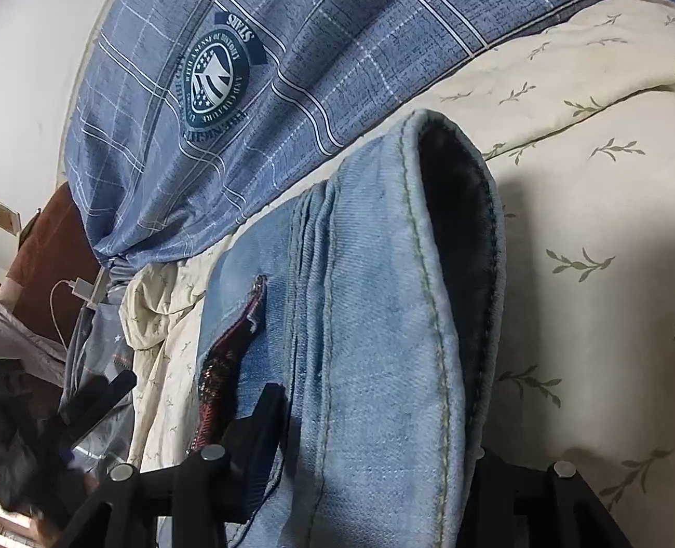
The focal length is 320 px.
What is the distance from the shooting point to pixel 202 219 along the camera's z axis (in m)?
0.429

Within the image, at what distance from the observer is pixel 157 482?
65 mm

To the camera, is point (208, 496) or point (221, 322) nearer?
point (208, 496)

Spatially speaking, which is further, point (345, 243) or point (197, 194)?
point (197, 194)

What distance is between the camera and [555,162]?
0.114 m

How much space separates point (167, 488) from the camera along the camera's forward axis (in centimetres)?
6.4

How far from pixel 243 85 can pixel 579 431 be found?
1.236 feet

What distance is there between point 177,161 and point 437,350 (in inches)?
15.54

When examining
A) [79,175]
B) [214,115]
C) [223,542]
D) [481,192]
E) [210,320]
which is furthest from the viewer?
[79,175]

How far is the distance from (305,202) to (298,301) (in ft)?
0.138

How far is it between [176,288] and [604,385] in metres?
0.532

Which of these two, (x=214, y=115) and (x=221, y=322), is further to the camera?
(x=214, y=115)

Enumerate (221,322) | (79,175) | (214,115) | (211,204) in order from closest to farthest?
(221,322), (214,115), (211,204), (79,175)

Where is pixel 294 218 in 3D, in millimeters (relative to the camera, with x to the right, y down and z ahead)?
(-18, -23, 130)

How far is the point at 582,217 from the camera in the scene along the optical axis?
0.315ft

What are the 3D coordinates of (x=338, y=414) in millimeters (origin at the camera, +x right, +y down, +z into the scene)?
(0, 38, 80)

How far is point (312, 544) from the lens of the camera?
0.066 meters

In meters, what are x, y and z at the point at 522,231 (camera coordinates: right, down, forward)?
(0.077, -0.020, 0.117)

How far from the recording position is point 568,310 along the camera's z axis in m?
0.089

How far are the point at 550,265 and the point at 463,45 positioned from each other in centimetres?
18.8

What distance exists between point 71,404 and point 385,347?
19.1 cm

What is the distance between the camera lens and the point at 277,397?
0.101m

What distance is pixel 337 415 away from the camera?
80mm
